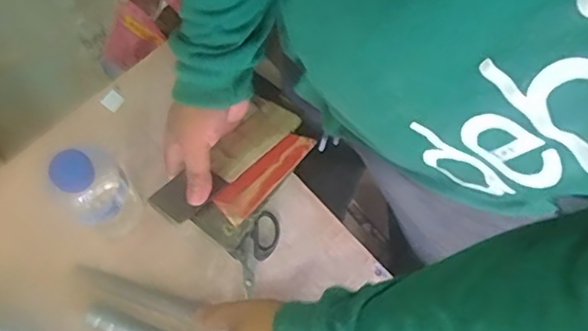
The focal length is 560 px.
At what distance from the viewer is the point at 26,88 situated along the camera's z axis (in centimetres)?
113.9

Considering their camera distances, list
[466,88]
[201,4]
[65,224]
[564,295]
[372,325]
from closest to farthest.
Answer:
[466,88]
[564,295]
[372,325]
[201,4]
[65,224]

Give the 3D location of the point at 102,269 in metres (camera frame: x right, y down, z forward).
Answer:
(-0.196, 0.106, 0.556)

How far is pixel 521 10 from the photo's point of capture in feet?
0.745

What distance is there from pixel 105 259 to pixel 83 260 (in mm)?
23

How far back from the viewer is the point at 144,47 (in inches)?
42.91

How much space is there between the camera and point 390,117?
1.108 ft

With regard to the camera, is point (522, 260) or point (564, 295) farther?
point (522, 260)

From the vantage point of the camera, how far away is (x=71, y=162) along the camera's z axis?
401 millimetres

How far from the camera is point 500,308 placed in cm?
32.9

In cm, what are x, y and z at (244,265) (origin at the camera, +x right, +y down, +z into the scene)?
(-5.3, 10.4, 58.4)

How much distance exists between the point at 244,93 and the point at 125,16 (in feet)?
2.018

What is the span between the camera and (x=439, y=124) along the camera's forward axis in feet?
1.022

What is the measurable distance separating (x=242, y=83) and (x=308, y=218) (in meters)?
0.179

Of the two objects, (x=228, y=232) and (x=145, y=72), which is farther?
(x=145, y=72)

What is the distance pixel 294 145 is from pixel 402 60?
0.251m

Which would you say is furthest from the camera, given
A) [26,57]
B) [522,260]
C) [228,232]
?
[26,57]

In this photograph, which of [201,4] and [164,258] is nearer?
[201,4]

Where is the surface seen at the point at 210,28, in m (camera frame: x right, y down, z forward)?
(-0.068, -0.110, 0.447)

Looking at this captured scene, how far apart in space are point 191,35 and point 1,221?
0.283 metres

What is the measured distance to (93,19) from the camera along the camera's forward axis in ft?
4.014

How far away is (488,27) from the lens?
243 mm

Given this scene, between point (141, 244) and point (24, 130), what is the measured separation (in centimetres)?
68.7
